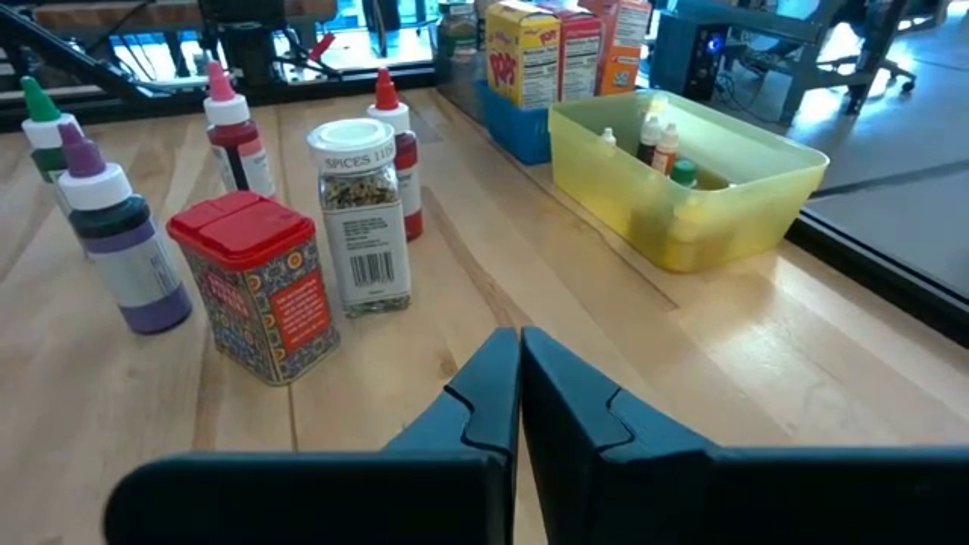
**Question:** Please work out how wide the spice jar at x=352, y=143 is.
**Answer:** roughly 41 millimetres

